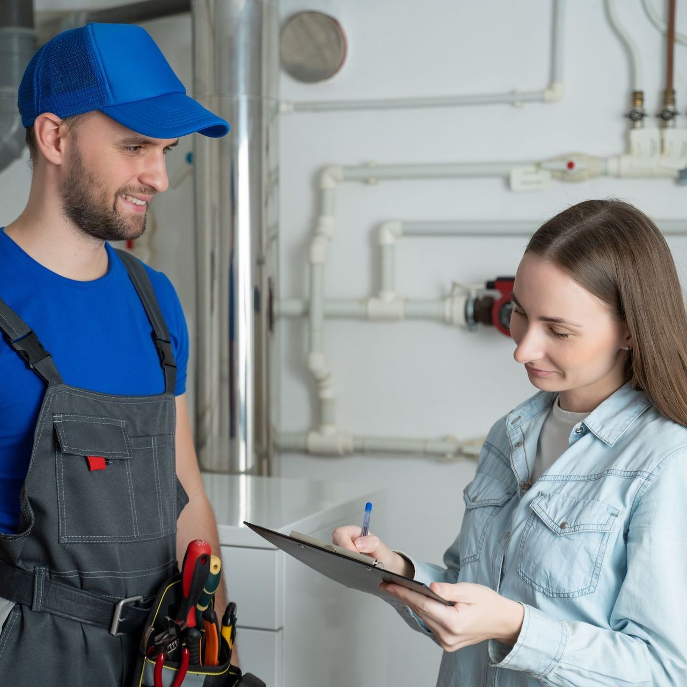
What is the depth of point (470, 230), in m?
2.27
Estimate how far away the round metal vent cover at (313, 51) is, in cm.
239.3
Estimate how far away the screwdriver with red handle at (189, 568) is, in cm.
115.2
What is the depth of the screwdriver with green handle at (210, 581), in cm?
116.8
